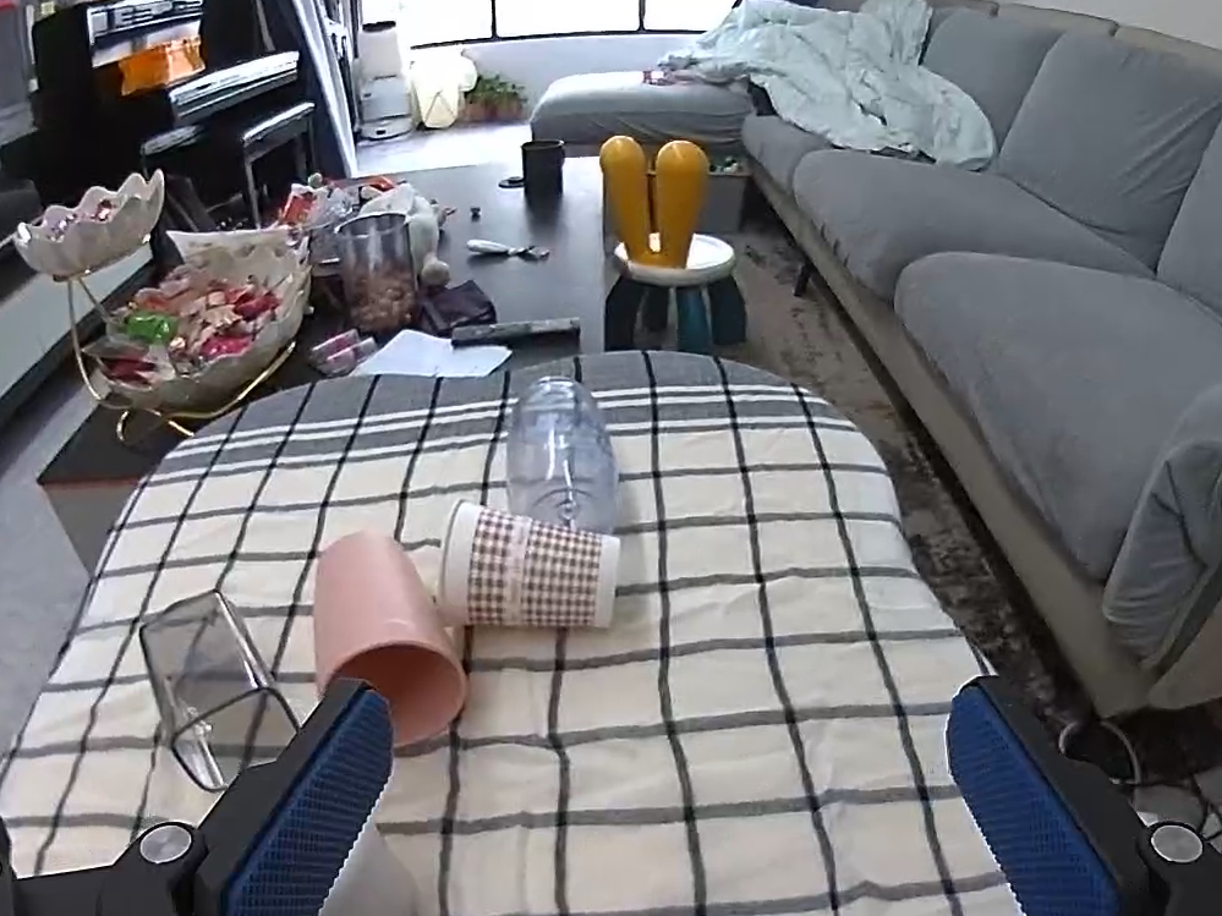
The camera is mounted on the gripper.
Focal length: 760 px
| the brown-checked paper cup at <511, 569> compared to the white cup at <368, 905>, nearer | the white cup |
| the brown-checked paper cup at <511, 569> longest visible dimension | 9.1 cm |
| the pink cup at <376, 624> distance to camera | 32.8 cm |
